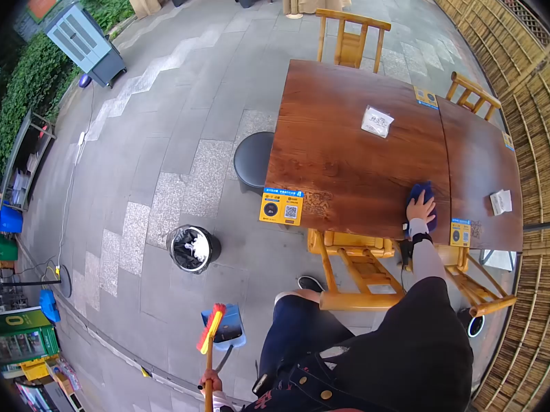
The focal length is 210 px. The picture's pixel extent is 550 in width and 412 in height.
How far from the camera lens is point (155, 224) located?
4.873 ft

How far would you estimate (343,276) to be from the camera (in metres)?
1.296

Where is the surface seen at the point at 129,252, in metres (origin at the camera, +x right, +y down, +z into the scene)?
(-1.227, 0.390, 1.443)

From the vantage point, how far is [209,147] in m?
1.532

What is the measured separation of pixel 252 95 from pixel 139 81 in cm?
157.9

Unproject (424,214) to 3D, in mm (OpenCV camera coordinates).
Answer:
(495, 27, 574)

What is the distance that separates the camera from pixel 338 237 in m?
1.061

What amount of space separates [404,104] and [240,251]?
4.170 feet

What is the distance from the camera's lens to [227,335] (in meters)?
1.048

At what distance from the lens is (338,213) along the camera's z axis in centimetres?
64.1

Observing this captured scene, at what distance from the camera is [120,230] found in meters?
1.497

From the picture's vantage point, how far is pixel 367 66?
1507mm

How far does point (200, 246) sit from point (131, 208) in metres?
0.814

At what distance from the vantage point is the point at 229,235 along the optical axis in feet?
4.623

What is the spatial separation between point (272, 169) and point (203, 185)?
37.86 inches

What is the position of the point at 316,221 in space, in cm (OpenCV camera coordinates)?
(12.6, 4.7, 64.3)

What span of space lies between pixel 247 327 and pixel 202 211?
897 millimetres

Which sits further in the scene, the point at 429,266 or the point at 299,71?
the point at 299,71

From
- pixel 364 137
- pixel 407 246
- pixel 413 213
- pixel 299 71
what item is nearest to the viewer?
pixel 407 246

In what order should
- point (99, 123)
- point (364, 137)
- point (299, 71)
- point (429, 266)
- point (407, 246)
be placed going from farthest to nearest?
point (99, 123) > point (299, 71) > point (364, 137) > point (407, 246) > point (429, 266)

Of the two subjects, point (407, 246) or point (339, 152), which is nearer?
point (407, 246)

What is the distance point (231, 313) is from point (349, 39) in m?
1.712

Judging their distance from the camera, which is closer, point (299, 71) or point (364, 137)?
point (364, 137)
